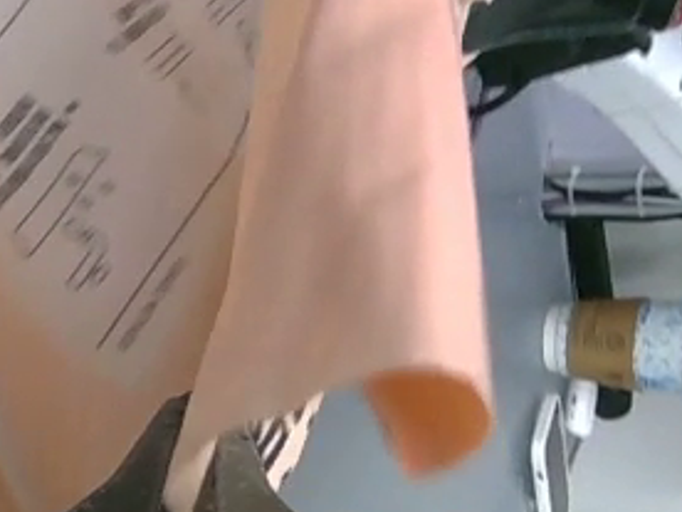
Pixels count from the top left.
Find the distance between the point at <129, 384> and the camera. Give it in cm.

Around 15.7 cm.

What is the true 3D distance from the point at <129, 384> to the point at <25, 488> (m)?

Just about 0.024 m.

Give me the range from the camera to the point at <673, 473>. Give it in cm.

Roughly 110.2 cm.

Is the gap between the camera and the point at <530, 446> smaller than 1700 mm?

yes

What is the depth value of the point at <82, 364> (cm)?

Maybe 15.9 cm.

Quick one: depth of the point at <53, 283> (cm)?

Depth: 16.5 cm.

